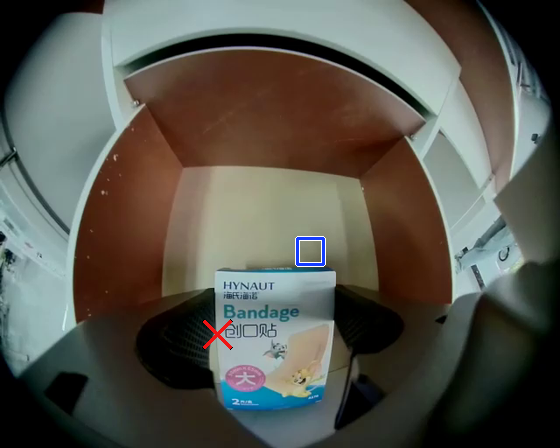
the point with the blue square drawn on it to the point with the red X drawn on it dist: 12.2 centimeters.
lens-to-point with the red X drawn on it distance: 7.9 centimeters.
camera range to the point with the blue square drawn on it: 14.9 centimeters.
